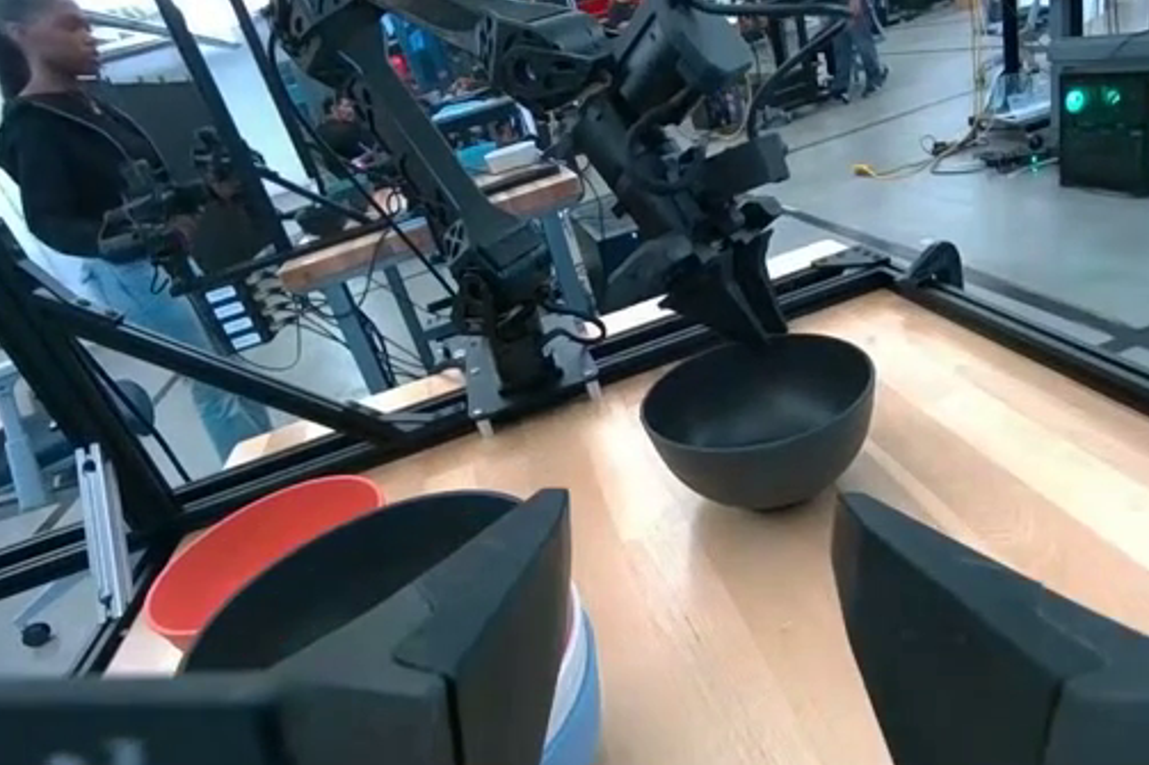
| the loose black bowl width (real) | 0.133 metres |
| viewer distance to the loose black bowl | 0.537 metres |
